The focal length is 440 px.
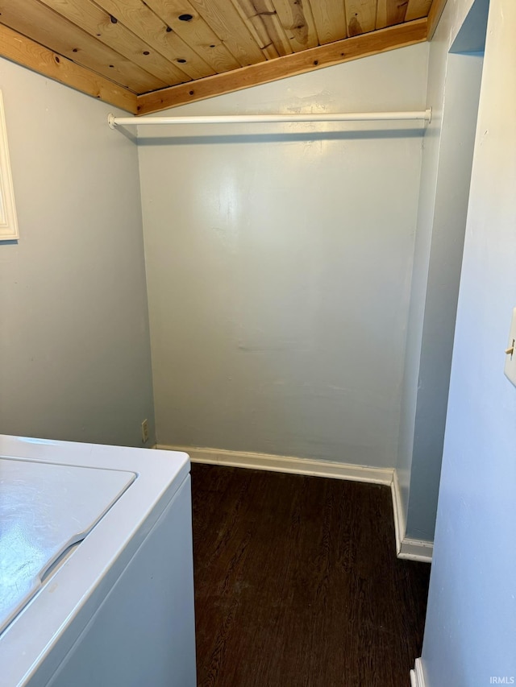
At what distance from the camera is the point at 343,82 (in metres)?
2.08

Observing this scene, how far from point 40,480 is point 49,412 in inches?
35.4

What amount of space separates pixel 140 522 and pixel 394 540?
5.31 ft

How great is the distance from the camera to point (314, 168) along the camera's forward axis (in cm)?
220

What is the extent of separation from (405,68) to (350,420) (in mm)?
1787

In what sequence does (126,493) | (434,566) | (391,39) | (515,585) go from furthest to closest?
1. (391,39)
2. (434,566)
3. (126,493)
4. (515,585)

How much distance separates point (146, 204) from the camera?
241 cm

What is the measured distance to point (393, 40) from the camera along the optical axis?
1977 millimetres

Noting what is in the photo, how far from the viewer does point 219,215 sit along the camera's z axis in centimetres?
236

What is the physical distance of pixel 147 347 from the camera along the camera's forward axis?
8.45 ft

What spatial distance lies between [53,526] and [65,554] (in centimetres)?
8

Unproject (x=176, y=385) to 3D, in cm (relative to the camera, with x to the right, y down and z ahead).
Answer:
(-49, 26, 266)

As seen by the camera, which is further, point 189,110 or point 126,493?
point 189,110

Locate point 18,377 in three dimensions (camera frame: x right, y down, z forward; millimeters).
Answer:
(-884, 125, 1616)

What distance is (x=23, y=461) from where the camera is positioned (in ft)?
3.36

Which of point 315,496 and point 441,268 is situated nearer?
point 441,268

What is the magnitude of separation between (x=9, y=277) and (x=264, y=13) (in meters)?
1.32

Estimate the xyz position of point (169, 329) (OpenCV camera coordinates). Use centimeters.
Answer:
(-52, -8, 258)

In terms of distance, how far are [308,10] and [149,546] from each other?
1.83m

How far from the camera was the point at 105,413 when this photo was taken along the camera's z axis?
85.2 inches

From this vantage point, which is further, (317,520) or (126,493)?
(317,520)

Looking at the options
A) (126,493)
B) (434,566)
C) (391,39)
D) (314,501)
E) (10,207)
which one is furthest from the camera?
(314,501)

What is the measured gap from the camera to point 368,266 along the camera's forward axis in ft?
7.41
